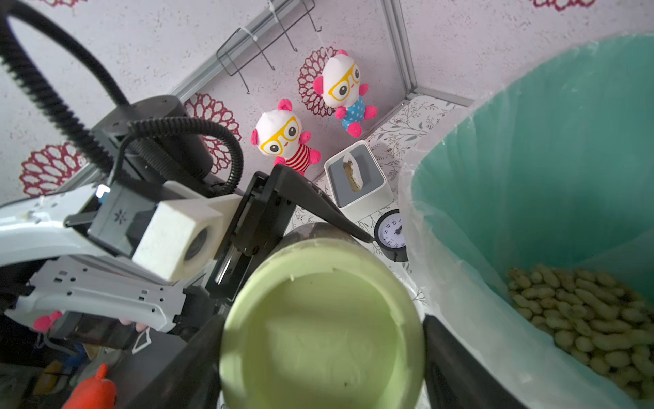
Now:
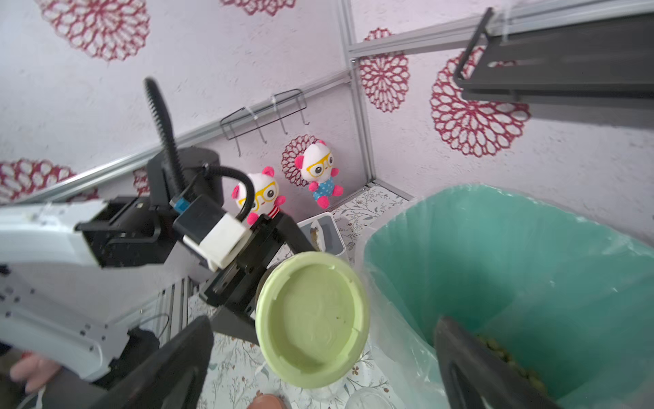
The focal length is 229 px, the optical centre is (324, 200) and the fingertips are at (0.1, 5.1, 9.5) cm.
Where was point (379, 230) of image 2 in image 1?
[433, 152]
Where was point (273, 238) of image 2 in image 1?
[275, 203]
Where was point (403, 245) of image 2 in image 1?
[469, 169]
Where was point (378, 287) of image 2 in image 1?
[438, 237]
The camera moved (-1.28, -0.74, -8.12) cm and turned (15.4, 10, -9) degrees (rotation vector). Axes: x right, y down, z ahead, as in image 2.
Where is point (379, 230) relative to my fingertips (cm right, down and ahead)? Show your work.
Same point in image 1: (433, 152)
Lens distortion: small
Corrected for the turn = (433, 152) rotated by (-15.4, -10, 9) degrees = (387, 228)
Parallax in x = 387 − 379 = 8 px, too small to triangulate
Depth by eye ≈ 29.3 cm
Right of the camera ≈ 7.1 cm
Down from the camera ≈ 3.6 cm
Offset = (right, down, depth) − fingertips = (7.1, 3.6, 29.3) − (0.1, 5.1, 9.5) = (7.0, -1.5, 19.8) cm
Would closing now pinch that exact spot? no
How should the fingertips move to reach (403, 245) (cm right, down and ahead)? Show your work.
Same point in image 1: (469, 169)
Lens distortion: small
Corrected for the turn = (469, 169) rotated by (-15.4, -10, 9) degrees = (418, 249)
Parallax in x = 418 − 403 = 15 px
Pixels from centre = 418 − 324 = 94 px
Depth = (focal length × move right − pixels from centre × move ahead) ÷ parallax = (229 × (-1.28) − 94 × (-8.12)) ÷ 15 = (-293.12 − (-763.28)) ÷ 15 = 470.16 ÷ 15 = 31.3 cm
Right of the camera ≈ 10.8 cm
Down from the camera ≈ 5.8 cm
Offset = (right, down, depth) − fingertips = (10.8, 5.8, 31.3) − (0.1, 5.1, 9.5) = (10.7, 0.7, 21.8) cm
Would closing now pinch that exact spot? no
